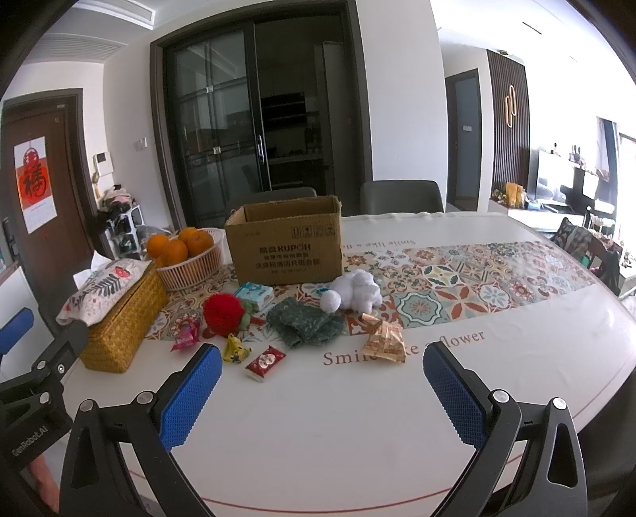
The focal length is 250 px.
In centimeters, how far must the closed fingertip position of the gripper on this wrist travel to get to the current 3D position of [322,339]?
23.6

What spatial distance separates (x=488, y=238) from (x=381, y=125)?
114.7 centimetres

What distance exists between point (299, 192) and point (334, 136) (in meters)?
1.051

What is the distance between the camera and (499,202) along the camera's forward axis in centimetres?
213.8

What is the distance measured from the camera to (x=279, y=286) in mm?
527

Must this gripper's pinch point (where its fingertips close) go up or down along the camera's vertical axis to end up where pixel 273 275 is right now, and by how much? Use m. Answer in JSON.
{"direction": "up", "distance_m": 0.033}

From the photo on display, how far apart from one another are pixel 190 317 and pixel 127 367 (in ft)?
0.581

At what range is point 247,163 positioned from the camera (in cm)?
159.6

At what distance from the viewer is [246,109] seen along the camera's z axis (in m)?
1.386

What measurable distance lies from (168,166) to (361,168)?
1.465 metres

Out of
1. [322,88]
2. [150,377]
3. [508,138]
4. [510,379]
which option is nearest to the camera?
[510,379]

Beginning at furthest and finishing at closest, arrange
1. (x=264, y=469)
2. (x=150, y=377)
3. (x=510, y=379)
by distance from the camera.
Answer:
(x=150, y=377) > (x=510, y=379) > (x=264, y=469)

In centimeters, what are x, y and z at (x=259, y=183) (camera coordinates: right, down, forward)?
(-45.9, -66.2, 168.2)

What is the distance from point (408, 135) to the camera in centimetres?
141.7

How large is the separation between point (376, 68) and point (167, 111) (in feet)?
5.076

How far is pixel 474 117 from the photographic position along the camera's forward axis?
7.370ft

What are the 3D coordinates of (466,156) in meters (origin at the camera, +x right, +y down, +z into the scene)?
(2.025, -1.630, 2.697)

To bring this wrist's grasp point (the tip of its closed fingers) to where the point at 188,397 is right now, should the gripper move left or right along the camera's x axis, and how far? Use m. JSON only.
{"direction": "left", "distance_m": 0.052}

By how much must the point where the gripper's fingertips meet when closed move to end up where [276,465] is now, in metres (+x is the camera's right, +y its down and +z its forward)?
(-0.052, 0.182, 0.084)

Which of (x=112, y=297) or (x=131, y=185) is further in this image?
(x=131, y=185)

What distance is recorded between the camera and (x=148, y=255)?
583 millimetres

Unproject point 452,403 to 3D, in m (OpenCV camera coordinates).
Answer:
(0.050, 0.050, 0.075)

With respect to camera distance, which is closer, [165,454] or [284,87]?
[165,454]

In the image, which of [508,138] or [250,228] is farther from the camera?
[508,138]

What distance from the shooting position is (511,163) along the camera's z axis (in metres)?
2.107

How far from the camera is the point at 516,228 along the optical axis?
71.8 centimetres

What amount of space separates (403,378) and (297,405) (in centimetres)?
14.7
